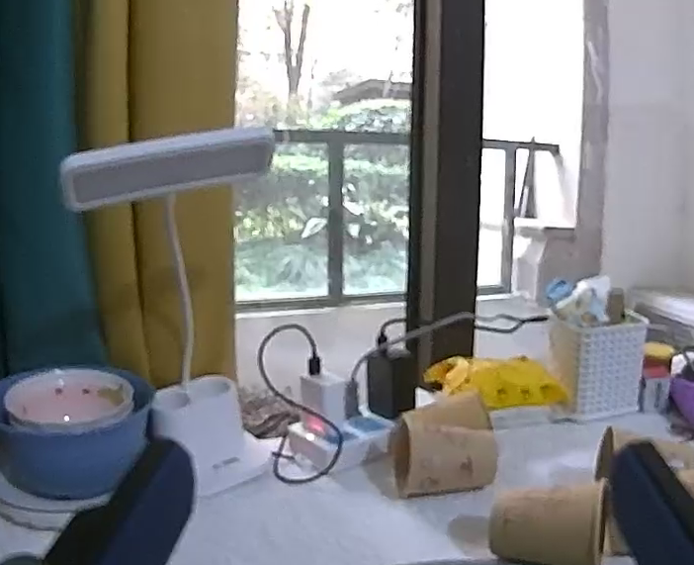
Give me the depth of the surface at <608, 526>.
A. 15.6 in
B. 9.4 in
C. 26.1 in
A. 15.6 in
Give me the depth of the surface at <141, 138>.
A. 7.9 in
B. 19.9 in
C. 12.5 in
B. 19.9 in
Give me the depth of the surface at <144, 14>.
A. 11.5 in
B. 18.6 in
B. 18.6 in
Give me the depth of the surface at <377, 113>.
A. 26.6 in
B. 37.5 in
B. 37.5 in
